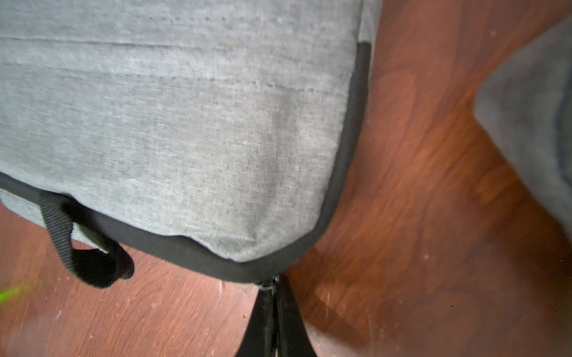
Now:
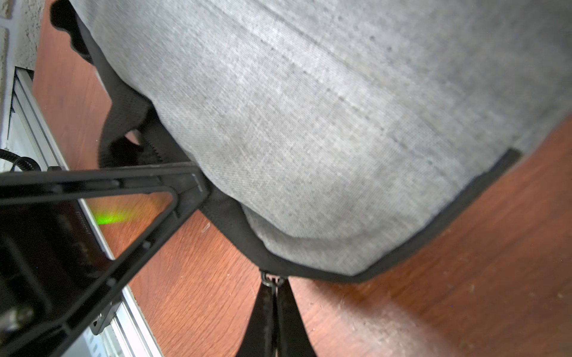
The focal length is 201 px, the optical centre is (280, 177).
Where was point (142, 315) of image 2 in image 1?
out of view
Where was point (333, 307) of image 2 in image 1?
out of view
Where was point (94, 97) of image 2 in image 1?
out of view
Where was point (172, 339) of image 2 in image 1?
out of view
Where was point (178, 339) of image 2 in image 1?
out of view
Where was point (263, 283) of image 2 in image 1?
on the gripper
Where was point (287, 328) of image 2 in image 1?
on the gripper
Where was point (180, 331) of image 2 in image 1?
out of view
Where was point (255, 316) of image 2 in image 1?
on the gripper
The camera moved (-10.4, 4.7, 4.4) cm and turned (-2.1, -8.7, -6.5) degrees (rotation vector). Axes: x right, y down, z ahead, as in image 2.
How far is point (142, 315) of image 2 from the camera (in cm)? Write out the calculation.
Same point in image 1: out of view, so can't triangulate
Depth by eye ≈ 19.3 cm
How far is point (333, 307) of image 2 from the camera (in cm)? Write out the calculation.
Same point in image 1: out of view, so can't triangulate
Depth by eye ≈ 10.2 cm
